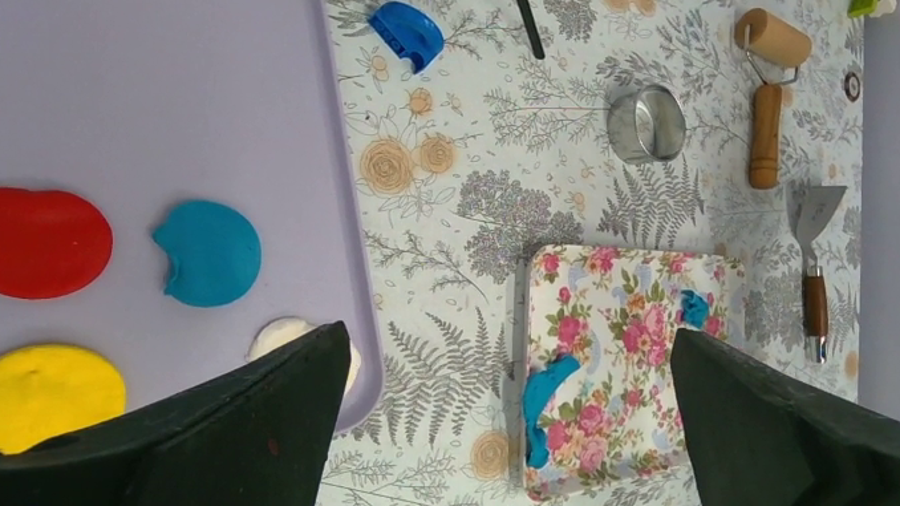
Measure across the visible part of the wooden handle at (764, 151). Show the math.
True span ≈ 11.9 cm
Edge pixels: (762, 189), (769, 84)
Apparent span = sqrt((769 - 762)^2 + (189 - 84)^2) = 105 px
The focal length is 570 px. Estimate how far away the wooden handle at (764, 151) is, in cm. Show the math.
Distance from the camera = focal length * true span / apparent span = 570 * 11.9 / 105 = 64.6 cm
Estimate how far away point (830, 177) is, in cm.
76.5
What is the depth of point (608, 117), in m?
0.523
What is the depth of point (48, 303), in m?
0.291
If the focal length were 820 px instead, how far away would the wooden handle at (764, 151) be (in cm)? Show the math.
Distance from the camera = focal length * true span / apparent span = 820 * 11.9 / 105 = 92.9 cm
